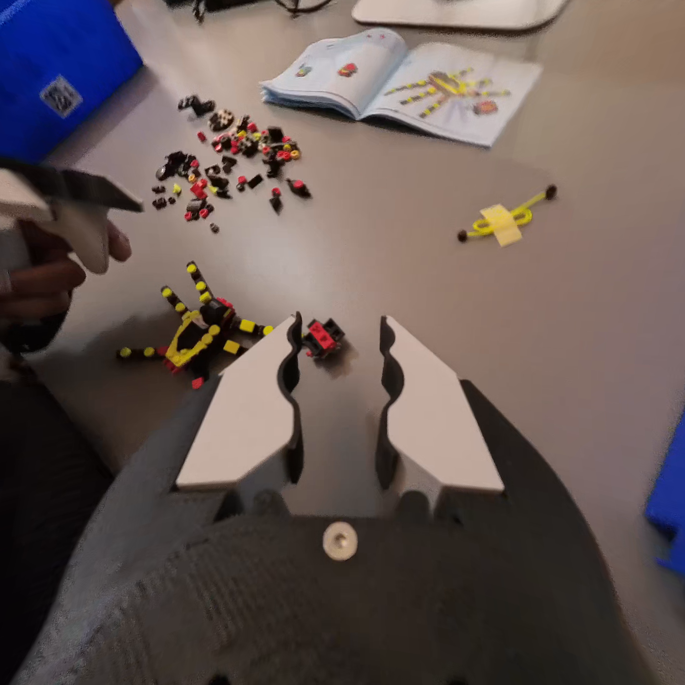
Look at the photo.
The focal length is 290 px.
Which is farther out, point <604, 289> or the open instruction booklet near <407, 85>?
the open instruction booklet near <407, 85>
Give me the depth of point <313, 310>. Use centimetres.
22.1 cm
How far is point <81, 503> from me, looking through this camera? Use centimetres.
18.3 cm
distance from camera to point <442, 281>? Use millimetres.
206 mm
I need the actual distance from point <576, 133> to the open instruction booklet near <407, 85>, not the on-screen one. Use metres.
0.151 m
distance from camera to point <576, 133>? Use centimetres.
22.2 cm
